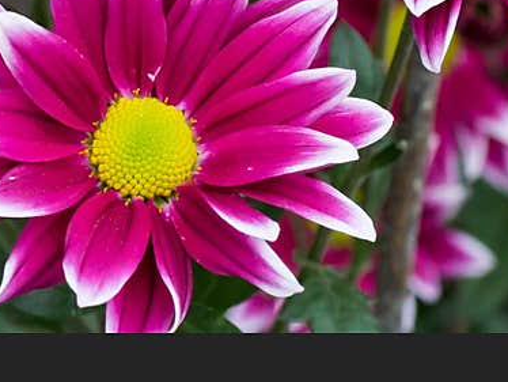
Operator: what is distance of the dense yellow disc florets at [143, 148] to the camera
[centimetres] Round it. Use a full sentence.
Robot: The camera is separated from the dense yellow disc florets at [143, 148] by 36 centimetres.
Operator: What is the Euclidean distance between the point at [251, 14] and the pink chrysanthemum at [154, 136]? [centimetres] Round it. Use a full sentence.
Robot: The segment joining the point at [251, 14] and the pink chrysanthemum at [154, 136] has a length of 2 centimetres.
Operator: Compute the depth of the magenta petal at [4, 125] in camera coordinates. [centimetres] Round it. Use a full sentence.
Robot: From where the picture was taken, the magenta petal at [4, 125] is about 35 centimetres away.
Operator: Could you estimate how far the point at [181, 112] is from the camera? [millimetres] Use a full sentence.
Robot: In this image, the depth of the point at [181, 112] is roughly 365 millimetres.
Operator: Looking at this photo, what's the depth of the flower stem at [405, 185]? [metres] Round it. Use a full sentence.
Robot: The flower stem at [405, 185] lies at roughly 0.43 metres from the camera.
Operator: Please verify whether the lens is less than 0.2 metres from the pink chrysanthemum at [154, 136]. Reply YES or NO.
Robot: NO.
